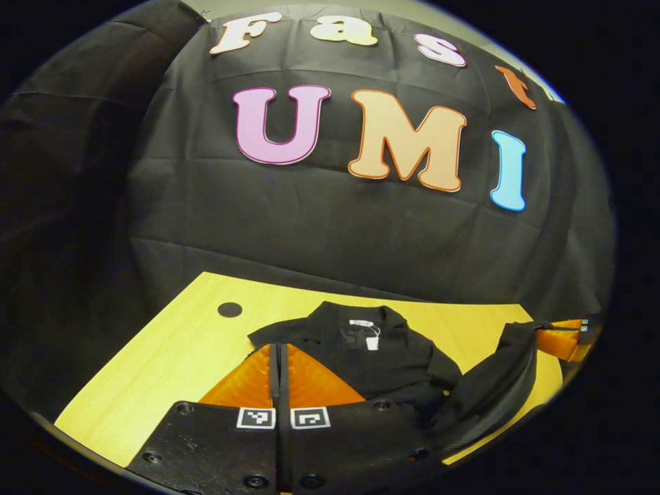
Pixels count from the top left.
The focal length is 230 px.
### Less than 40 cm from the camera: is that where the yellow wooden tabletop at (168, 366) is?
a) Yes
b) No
a)

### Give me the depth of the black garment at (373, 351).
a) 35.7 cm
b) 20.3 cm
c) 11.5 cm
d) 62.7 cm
a)

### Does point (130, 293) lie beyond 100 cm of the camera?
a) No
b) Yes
a)

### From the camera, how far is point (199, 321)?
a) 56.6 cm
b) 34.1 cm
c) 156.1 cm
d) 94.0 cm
b)

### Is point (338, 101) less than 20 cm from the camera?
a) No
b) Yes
a)

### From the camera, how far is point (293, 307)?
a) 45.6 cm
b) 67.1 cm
a)

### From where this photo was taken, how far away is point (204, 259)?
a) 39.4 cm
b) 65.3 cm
b)

